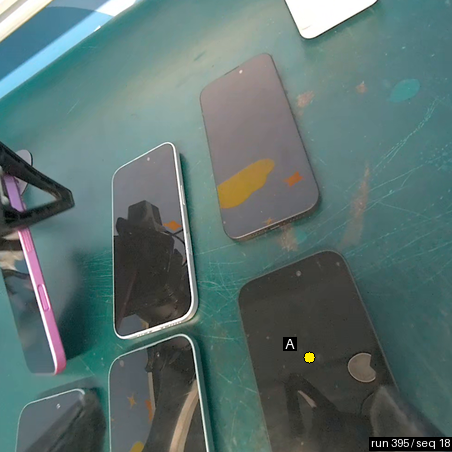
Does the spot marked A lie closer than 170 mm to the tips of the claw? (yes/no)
yes
